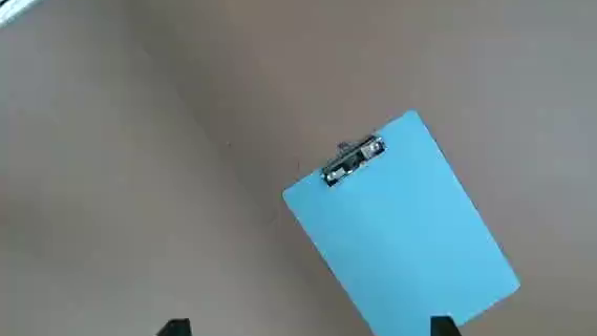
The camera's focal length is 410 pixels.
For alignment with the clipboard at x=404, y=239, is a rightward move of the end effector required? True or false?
true
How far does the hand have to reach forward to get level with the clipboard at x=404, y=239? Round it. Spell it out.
seventeen inches
